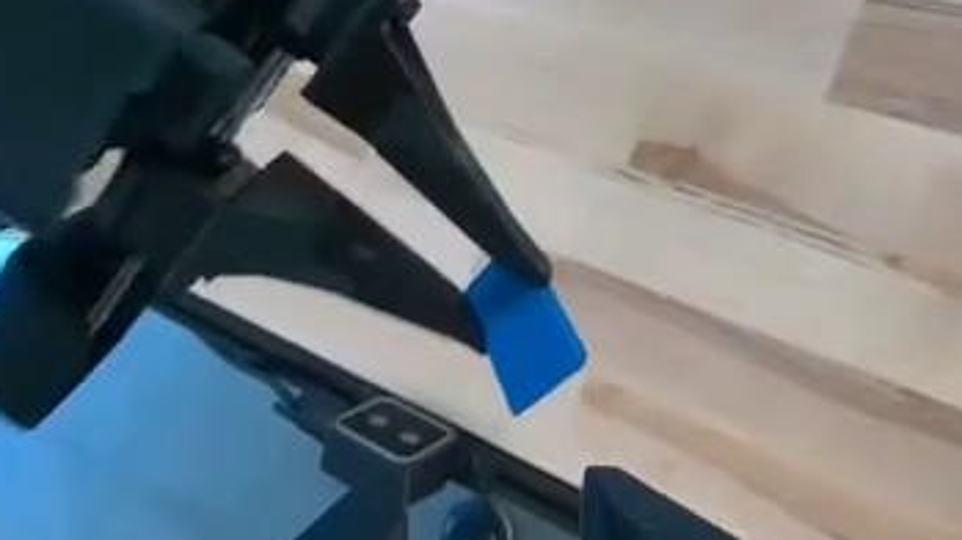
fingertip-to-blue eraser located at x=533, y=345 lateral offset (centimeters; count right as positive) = 1.5
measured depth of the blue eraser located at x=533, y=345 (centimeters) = 20.4
